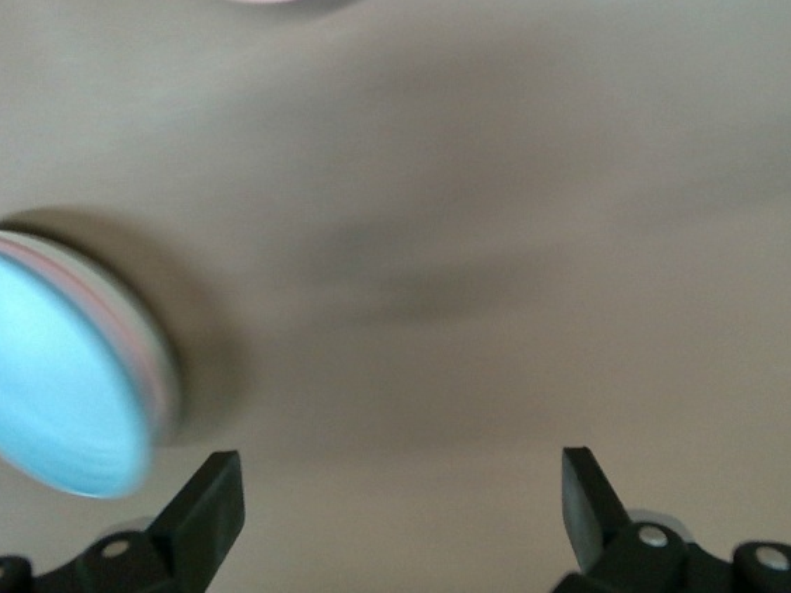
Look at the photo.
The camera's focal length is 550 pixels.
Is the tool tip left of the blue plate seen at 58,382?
No

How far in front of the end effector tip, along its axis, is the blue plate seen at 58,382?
19.0 centimetres

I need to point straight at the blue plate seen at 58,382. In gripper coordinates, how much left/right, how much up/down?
24.0 centimetres left and 4.5 centimetres down

